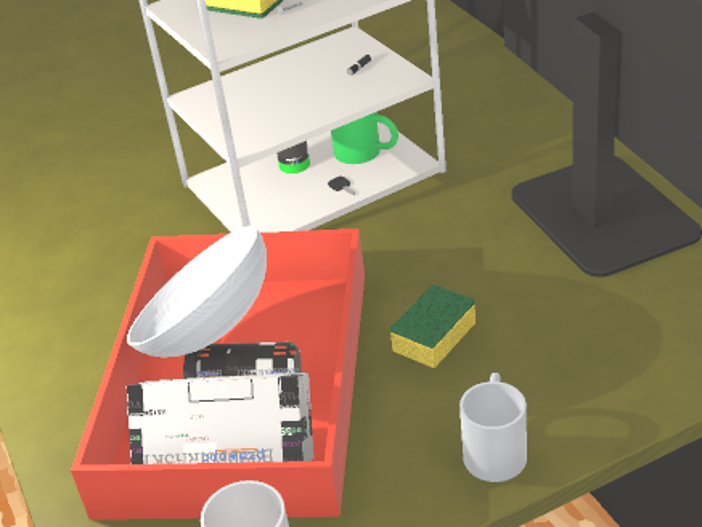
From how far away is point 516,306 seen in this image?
4.536 feet

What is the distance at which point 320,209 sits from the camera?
5.126 ft

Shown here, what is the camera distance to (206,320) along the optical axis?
1203 mm

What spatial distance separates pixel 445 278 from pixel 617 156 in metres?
0.346

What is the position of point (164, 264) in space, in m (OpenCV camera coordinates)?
(-0.234, 0.001, 1.461)

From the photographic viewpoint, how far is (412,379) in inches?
51.34

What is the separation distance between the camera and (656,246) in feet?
4.678

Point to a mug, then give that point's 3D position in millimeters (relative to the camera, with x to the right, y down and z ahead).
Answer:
(500, 444), at (147, 178, 1142)

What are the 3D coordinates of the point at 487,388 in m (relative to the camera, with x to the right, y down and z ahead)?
(0.139, 0.127, 1.180)

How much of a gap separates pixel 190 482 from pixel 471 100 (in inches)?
33.19

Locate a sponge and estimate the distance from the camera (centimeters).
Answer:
[432,325], 131.7 centimeters

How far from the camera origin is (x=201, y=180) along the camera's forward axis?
1648mm

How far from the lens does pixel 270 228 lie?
60.63 inches

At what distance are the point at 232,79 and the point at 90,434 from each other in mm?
597

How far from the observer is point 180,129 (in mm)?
1786
